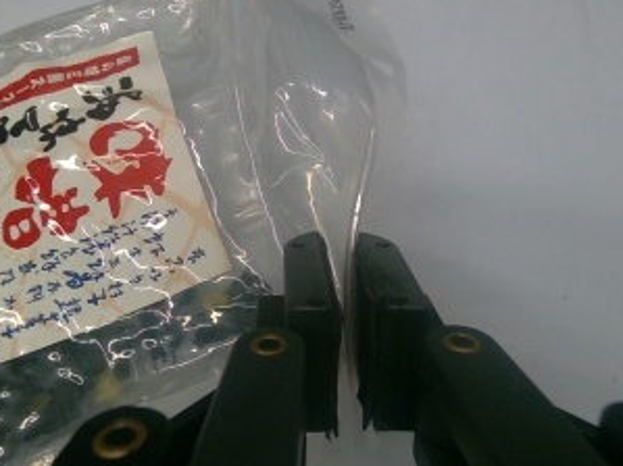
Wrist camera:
[request] Depth check: which is nearer the camera, the spot at pixel (388, 410) or the spot at pixel (524, 111)?
[reply] The spot at pixel (388, 410)
[request] The spot at pixel (53, 323) further away than the spot at pixel (459, 217)?
[reply] No
[request] Of the two, the spot at pixel (84, 40) and the spot at pixel (96, 273), which is closest to the camera?
[reply] The spot at pixel (96, 273)
